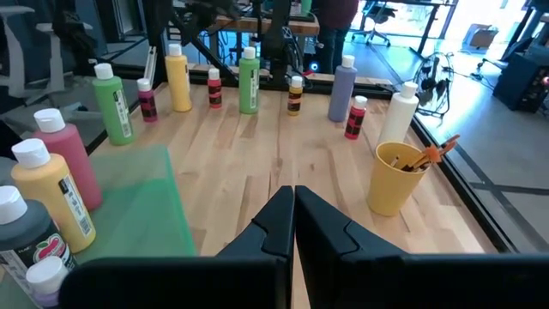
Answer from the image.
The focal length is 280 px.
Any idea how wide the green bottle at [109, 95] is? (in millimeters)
47 mm
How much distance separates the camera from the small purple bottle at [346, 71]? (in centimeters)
65.6 cm
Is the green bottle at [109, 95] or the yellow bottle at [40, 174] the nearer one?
the yellow bottle
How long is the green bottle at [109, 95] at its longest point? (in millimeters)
164 mm
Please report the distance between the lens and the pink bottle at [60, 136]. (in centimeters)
36.0 cm
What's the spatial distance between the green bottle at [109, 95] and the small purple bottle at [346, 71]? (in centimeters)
50.5 cm
